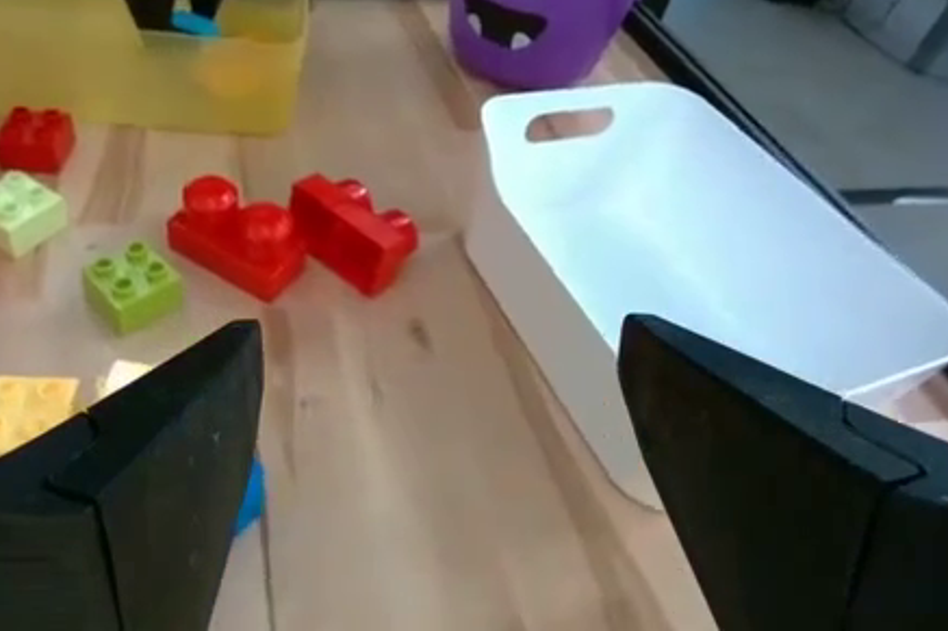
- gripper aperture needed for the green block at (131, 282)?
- 3.6 cm
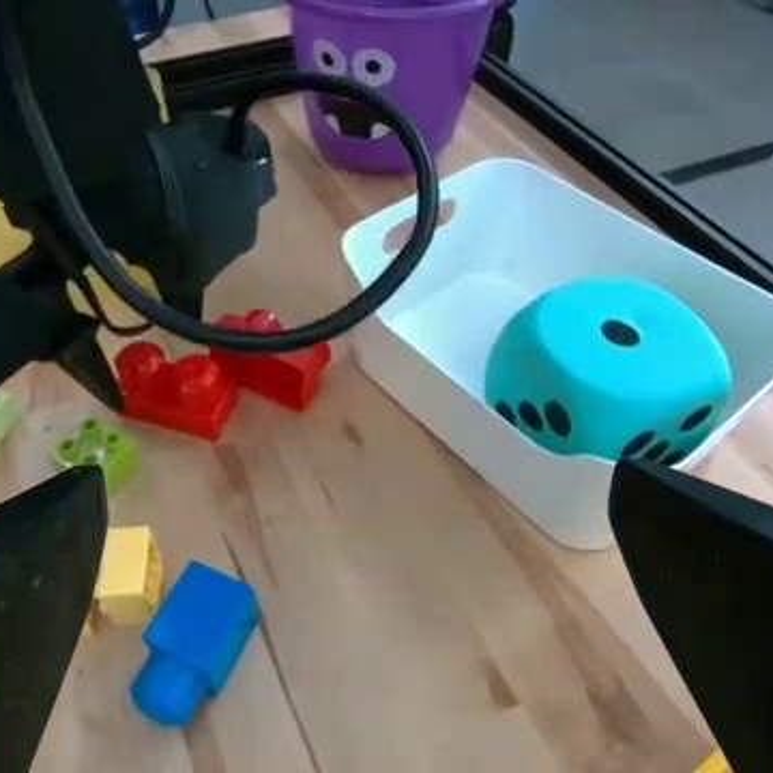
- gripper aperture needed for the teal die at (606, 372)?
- 10.2 cm
